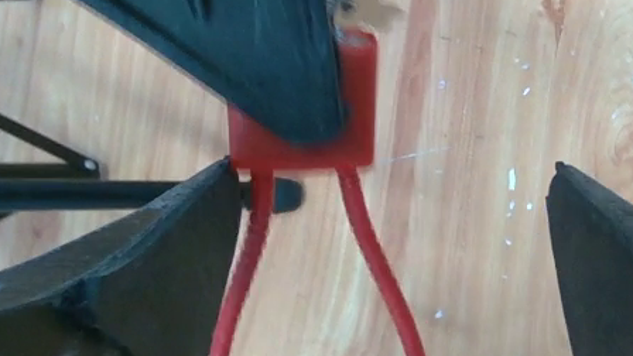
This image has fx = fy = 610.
- State the lateral offset of the red square-bodied padlock with respect to the gripper tips. A rough figure will do. Answer in a sentence.
- It's 3 cm to the left.
- How far is the red square-bodied padlock from where the picture was taken? A rough figure will do. Answer in a sentence.
- The red square-bodied padlock sits about 14 cm away.
